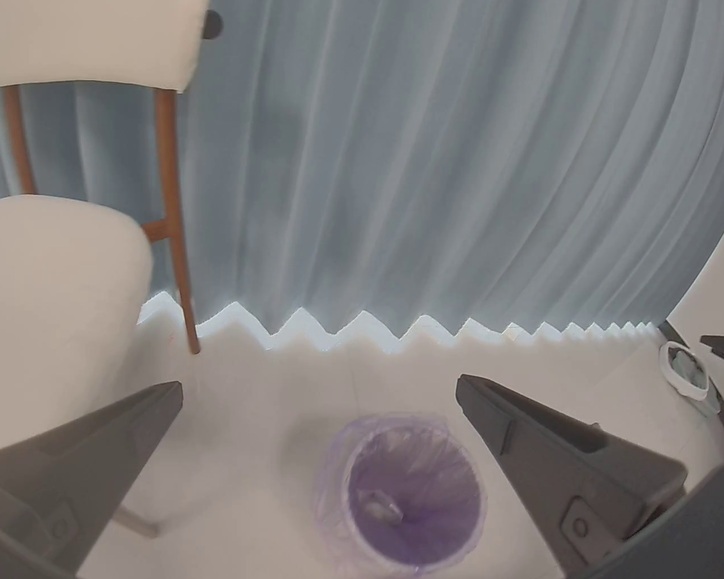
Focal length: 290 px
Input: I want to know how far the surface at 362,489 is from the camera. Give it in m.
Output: 0.471 meters
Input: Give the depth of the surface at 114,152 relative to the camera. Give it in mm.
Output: 374 millimeters
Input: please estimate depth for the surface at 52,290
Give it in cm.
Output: 18.6 centimeters
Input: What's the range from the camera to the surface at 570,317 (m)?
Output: 1.128 meters
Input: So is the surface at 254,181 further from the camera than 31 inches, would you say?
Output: no
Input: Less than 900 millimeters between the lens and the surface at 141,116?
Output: yes
